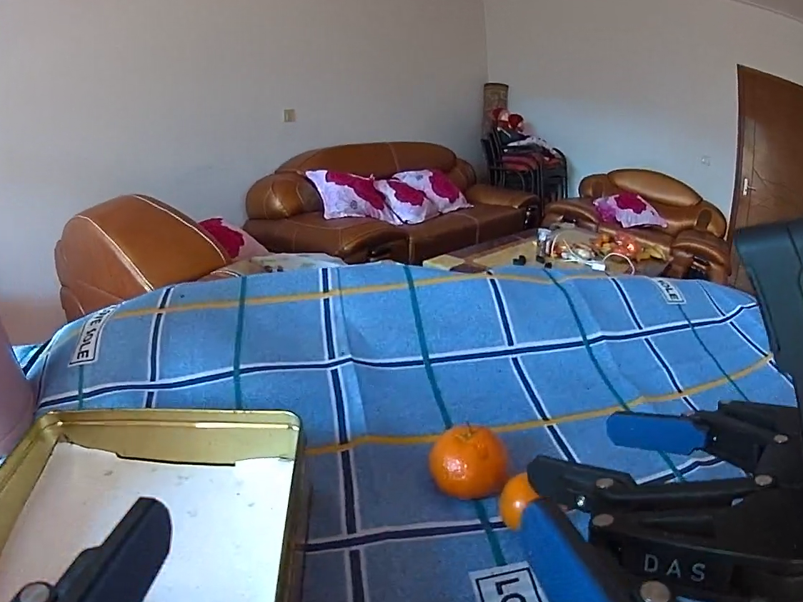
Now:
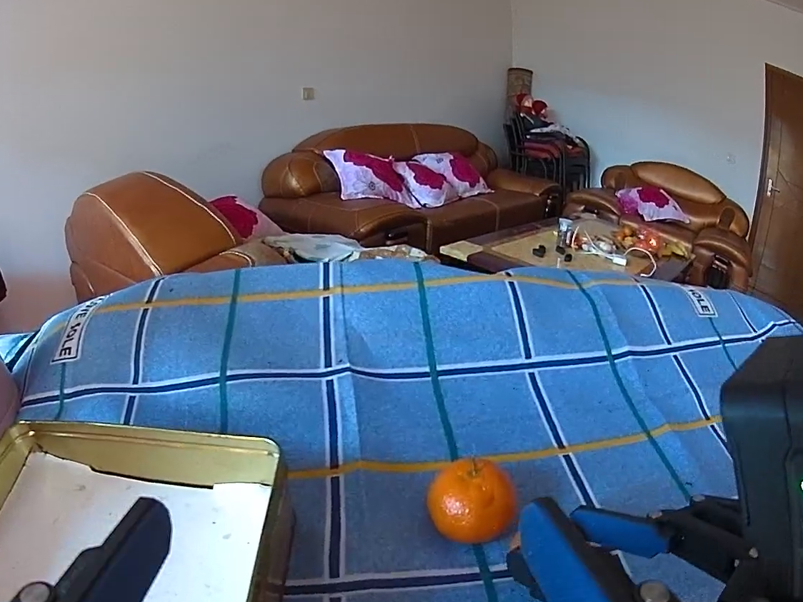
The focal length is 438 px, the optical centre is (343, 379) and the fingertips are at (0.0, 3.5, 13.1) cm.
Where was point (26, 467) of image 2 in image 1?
[53, 456]
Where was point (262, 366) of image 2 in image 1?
[272, 360]
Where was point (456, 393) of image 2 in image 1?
[447, 377]
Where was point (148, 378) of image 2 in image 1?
[165, 375]
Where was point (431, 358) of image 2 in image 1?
[423, 348]
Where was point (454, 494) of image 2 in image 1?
[453, 453]
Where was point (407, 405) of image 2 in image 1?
[405, 389]
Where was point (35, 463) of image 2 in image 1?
[62, 452]
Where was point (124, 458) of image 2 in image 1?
[149, 443]
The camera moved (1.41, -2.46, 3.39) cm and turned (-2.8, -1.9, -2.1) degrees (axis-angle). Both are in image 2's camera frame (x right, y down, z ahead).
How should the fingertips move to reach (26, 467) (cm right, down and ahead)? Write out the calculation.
Same point in image 1: (53, 456)
Lens distortion: too large to triangulate
Estimated depth ≈ 23.9 cm
Right of the camera ≈ -21.8 cm
Down from the camera ≈ 6.1 cm
Offset = (right, down, depth) - fingertips = (-21.8, 6.1, 23.9) - (0.0, 3.5, 13.1) = (-21.8, 2.6, 10.8) cm
Between the fingers? no
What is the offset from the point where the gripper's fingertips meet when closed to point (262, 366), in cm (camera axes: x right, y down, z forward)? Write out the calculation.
Same point in image 1: (272, 360)
Lens distortion: small
Without the rotation = (272, 360) rotated by (2.8, 1.9, 2.1) degrees = (288, 336)
Parallax in y = 336 - 366 = -30 px
Pixels from centre = 336 - 379 = -43 px
Depth = (focal length · move down - pixels from centre · move ahead) / parallax = (438 · (-2.46) - (-43) · 3.39) / (-30) = (-1077.48 - (-145.77)) / (-30) = -931.71 / (-30) = 31.1 cm
Right of the camera = (x - centre x) · depth / focal length = (262 - 343) · 31.1 / 438 = -5.8 cm
Down from the camera = (y - centre y) · depth / focal length = (366 - 379) · 31.1 / 438 = -0.9 cm
Offset = (right, down, depth) - fingertips = (-5.8, -0.9, 31.1) - (0.0, 3.5, 13.1) = (-5.8, -4.4, 18.0) cm
Between the fingers? no
